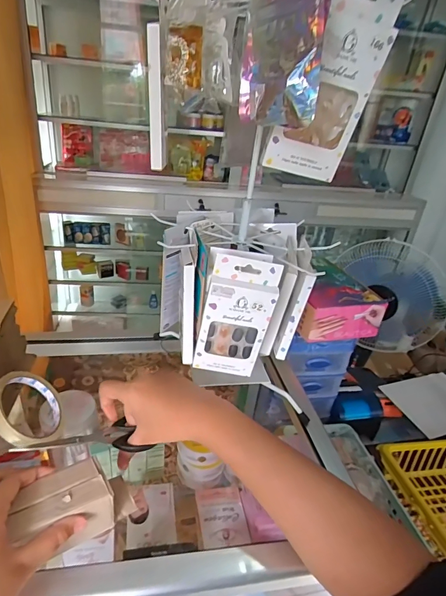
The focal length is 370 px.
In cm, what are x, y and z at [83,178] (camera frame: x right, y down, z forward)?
(-66.5, -56.3, 173.9)

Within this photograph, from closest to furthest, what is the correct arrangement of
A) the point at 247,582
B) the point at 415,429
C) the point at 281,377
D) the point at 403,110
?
1. the point at 247,582
2. the point at 281,377
3. the point at 415,429
4. the point at 403,110

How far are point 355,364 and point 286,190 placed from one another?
928mm

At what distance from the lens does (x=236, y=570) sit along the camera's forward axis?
0.333 metres

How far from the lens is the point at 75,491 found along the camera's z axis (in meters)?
0.325

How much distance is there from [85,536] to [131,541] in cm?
22.8

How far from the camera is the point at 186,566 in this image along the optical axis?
13.11 inches

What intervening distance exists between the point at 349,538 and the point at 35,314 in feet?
5.111

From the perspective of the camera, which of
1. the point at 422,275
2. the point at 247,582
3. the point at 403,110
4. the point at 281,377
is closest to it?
the point at 247,582

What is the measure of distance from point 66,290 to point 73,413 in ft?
5.914

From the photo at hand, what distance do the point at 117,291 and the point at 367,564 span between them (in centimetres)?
180.5

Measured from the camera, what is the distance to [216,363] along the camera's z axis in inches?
16.65

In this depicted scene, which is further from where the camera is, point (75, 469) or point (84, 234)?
point (84, 234)

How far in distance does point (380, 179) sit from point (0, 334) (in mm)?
2279

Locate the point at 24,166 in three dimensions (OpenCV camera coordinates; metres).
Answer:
(-0.761, -0.498, 1.387)

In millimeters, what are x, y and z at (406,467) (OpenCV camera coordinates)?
(351, 327, 736)

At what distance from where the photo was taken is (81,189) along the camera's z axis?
174.1cm

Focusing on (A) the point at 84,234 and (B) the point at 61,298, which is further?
(B) the point at 61,298

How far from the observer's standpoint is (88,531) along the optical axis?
322mm

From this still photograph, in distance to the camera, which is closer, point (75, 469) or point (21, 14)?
point (75, 469)

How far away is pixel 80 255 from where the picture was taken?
75.54 inches

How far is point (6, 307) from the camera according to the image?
1.557ft

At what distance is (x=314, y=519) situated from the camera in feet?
1.083
